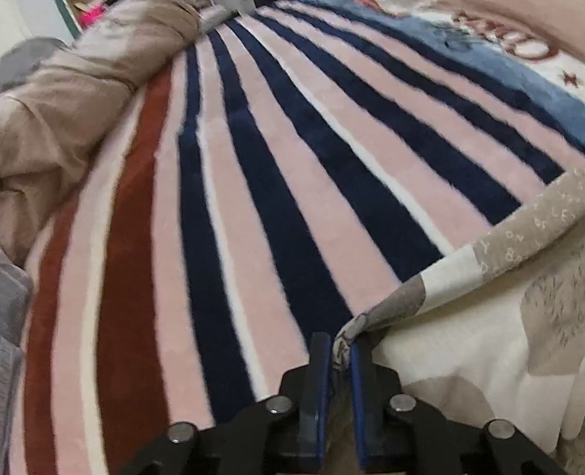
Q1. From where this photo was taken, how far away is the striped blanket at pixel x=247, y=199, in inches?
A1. It's roughly 10.4 in from the lens.

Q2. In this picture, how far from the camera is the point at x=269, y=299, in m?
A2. That's 0.197 m.

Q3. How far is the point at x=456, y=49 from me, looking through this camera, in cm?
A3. Depth: 33.4 cm.

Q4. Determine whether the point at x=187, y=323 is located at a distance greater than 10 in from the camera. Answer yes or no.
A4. No.

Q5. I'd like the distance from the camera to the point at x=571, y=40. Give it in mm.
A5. Depth: 245 mm.

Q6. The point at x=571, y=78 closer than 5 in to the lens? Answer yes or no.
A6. No.

